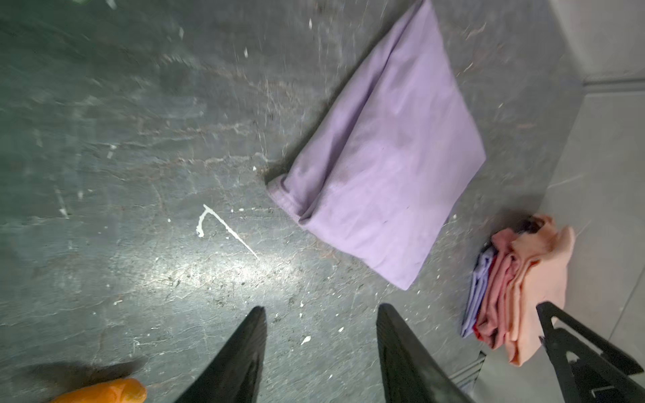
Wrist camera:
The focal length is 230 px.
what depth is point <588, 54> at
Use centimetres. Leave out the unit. 48.4
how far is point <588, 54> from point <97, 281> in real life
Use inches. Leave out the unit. 34.1
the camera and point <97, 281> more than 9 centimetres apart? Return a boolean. true
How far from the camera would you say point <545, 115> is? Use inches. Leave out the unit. 17.6
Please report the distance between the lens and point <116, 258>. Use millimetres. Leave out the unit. 154
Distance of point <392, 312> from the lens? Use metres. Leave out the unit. 0.086
